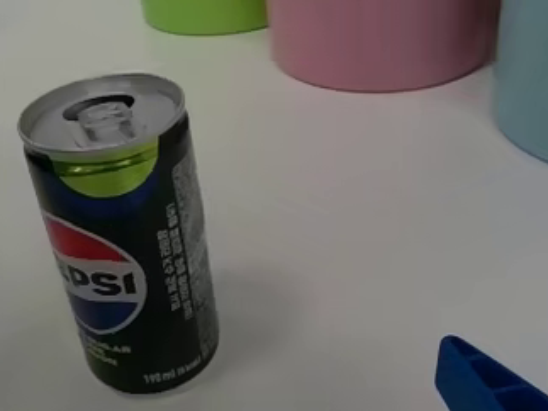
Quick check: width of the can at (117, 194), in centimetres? 5 centimetres
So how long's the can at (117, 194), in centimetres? 11 centimetres
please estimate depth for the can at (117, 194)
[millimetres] 194 millimetres
